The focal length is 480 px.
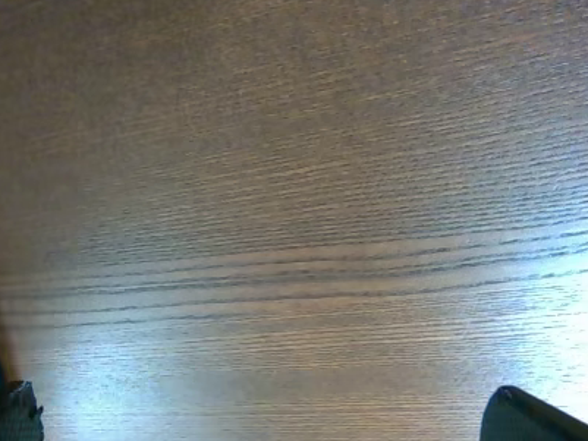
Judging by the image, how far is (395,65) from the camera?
200 mm

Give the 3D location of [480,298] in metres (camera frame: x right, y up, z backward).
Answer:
(0.087, -0.037, -0.229)

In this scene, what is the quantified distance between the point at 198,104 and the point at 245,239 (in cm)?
6.9

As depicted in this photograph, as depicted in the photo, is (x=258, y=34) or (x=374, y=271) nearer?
(x=258, y=34)

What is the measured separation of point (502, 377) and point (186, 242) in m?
0.173

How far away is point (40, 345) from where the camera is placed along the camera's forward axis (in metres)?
0.293

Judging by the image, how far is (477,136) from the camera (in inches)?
8.03

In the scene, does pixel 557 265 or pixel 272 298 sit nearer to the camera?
pixel 557 265

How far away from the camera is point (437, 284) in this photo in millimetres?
230

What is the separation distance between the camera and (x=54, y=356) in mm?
294

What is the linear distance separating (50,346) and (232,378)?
12.2 cm

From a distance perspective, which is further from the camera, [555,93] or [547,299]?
[547,299]

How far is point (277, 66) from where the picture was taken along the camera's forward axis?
0.682 feet

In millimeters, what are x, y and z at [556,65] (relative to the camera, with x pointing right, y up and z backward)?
(100, 59, -190)

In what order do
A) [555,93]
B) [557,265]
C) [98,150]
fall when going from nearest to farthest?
[555,93] < [557,265] < [98,150]

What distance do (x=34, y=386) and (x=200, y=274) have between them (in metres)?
0.162

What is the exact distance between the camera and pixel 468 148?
20.6 centimetres

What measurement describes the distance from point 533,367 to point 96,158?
0.241 metres

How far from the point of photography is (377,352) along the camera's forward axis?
249 mm

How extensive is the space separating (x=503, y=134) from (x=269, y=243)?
115mm

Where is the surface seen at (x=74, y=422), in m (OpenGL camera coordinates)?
(-0.152, -0.140, -0.313)

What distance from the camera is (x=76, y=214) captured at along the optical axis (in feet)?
0.831

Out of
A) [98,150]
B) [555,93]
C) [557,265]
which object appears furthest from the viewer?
[98,150]
